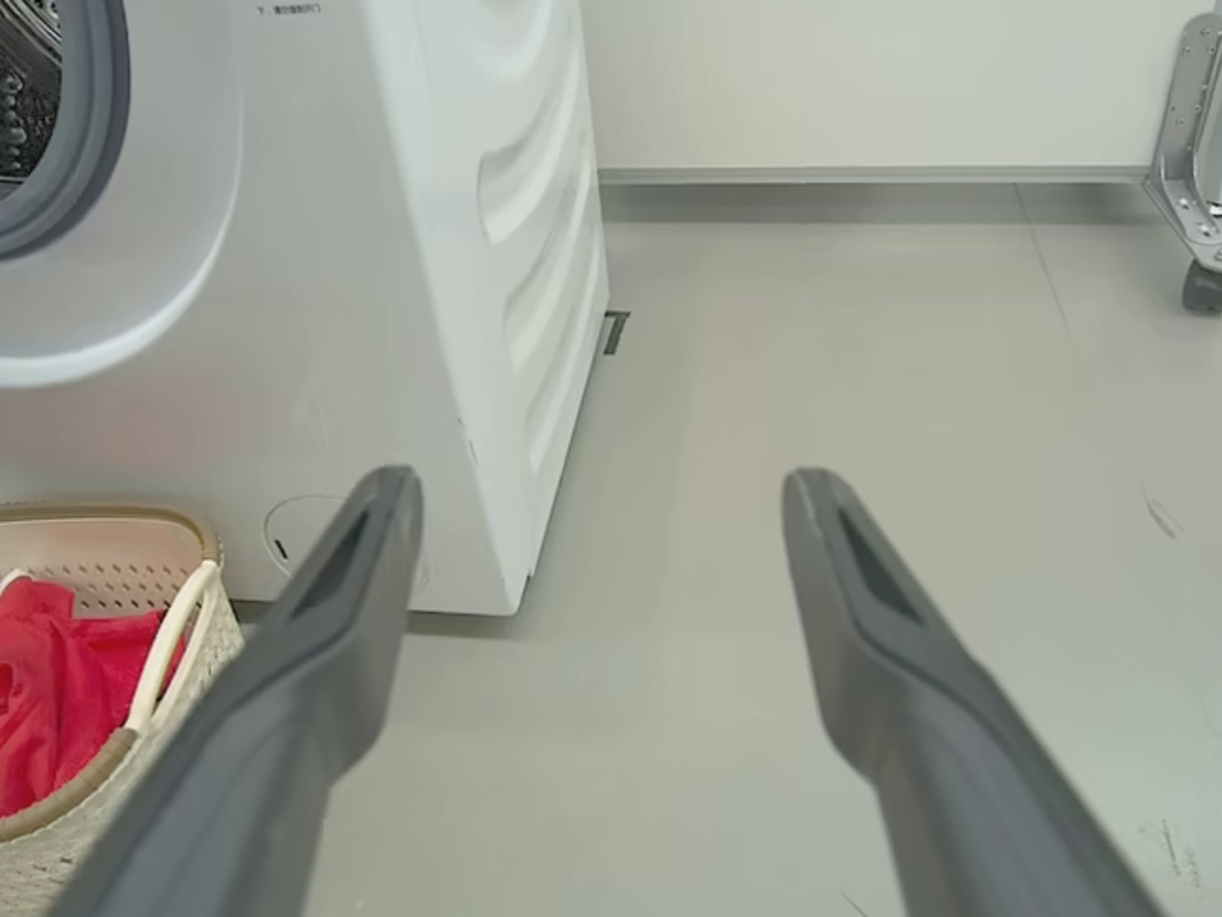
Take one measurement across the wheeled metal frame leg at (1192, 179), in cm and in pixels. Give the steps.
Real size ~ 23.5 cm
Opposite edges: (1180, 44), (1204, 310)
Size in the image = sqrt((1204 - 1180)**2 + (310 - 44)**2) = 267 px
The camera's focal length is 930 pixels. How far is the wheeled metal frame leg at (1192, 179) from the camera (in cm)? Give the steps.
Distance = focal length * real size / size in the image = 930 * 23.5 / 267 = 81.9 cm
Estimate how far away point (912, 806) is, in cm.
7.5
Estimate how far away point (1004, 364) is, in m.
0.80
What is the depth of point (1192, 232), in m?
0.82
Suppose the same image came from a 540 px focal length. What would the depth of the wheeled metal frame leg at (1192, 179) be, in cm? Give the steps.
Distance = focal length * real size / size in the image = 540 * 23.5 / 267 = 47.5 cm
